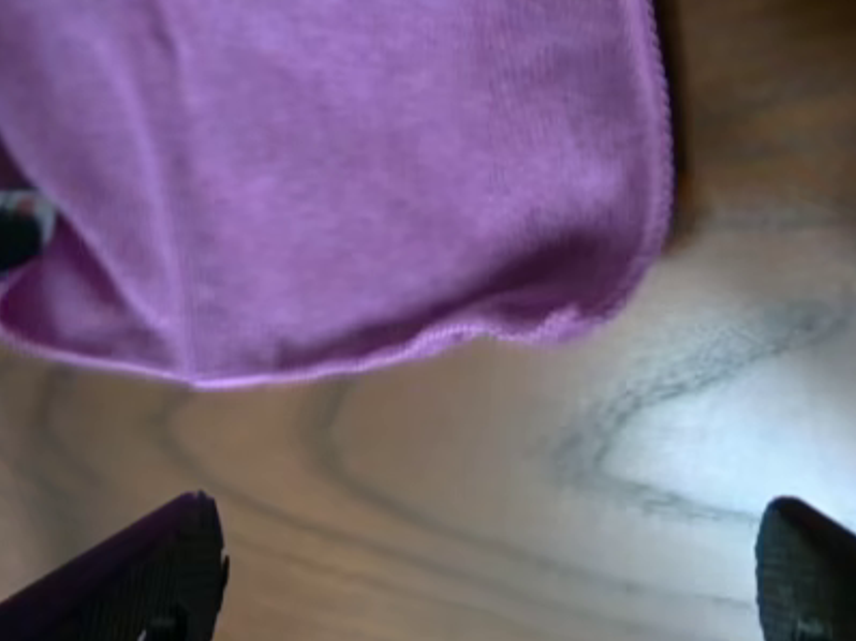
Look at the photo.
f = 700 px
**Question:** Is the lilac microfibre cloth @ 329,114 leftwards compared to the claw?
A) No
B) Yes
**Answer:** B) Yes

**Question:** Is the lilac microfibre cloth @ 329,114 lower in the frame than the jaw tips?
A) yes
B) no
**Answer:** B) no

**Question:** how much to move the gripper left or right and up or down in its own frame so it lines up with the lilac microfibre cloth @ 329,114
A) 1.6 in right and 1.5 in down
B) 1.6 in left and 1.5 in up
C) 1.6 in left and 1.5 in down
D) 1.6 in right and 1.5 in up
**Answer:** B) 1.6 in left and 1.5 in up

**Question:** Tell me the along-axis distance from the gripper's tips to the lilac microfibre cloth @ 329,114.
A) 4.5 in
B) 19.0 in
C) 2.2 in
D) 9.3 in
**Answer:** A) 4.5 in

